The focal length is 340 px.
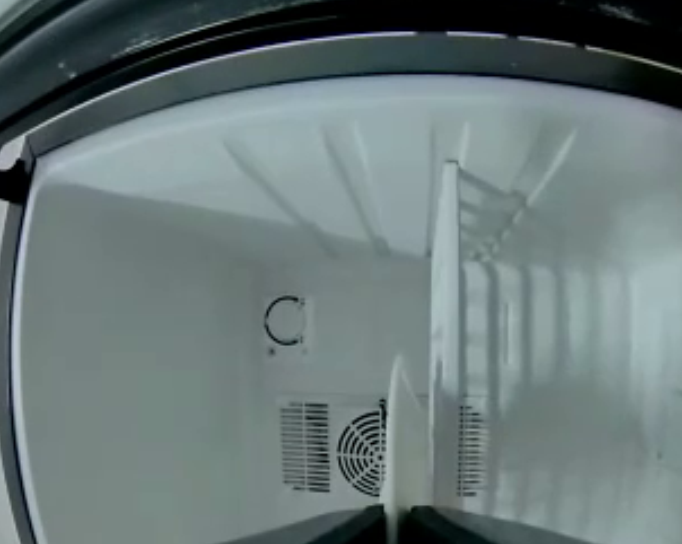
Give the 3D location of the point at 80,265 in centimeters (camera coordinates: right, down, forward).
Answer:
(-15.4, -0.9, 18.3)

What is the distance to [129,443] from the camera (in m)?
0.192

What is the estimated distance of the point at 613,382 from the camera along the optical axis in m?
0.236

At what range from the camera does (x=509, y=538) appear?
0.063 m

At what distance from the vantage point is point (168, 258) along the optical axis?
0.252m

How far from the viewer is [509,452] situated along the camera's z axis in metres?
0.246

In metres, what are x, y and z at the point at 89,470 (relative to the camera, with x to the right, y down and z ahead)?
(-0.152, 0.107, 0.159)

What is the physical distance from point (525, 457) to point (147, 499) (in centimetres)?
30.4

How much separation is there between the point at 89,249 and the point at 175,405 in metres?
0.126

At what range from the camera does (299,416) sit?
0.297 metres

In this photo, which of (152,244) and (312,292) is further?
(312,292)

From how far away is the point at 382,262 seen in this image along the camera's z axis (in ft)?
1.000

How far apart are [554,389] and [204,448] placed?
0.307 meters

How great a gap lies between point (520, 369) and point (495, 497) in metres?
0.121

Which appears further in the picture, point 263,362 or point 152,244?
point 263,362

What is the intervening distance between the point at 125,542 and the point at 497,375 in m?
0.307

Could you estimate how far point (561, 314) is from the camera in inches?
10.14

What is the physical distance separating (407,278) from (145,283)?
206mm

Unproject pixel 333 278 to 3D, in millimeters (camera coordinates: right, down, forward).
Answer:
(-7, 6, 313)

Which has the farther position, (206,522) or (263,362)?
(263,362)

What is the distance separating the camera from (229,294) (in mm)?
316
